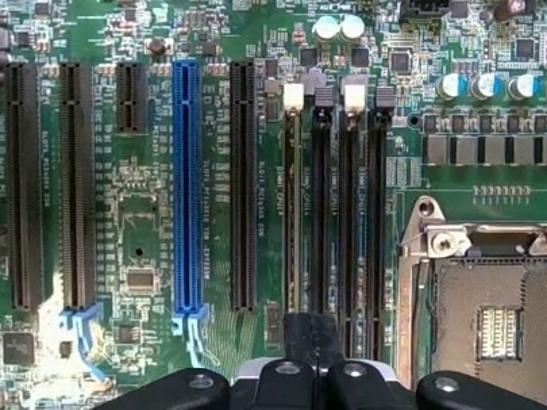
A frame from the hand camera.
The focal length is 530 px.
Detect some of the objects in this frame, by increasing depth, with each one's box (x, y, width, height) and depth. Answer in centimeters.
black expansion slot: [309, 88, 26, 226], 17.6 cm
white plastic connector: [343, 84, 23, 31], 17.6 cm
black expansion slot: [365, 88, 31, 272], 17.9 cm
white plastic connector: [282, 83, 22, 29], 18.0 cm
black expansion slot: [59, 64, 37, 247], 18.8 cm
black memory slot: [282, 112, 21, 201], 18.9 cm
black expansion slot: [116, 62, 33, 72], 18.9 cm
black expansion slot: [5, 64, 38, 247], 19.0 cm
blue expansion slot: [172, 60, 32, 258], 19.0 cm
black expansion slot: [230, 61, 28, 250], 19.1 cm
black memory slot: [338, 115, 21, 242], 19.1 cm

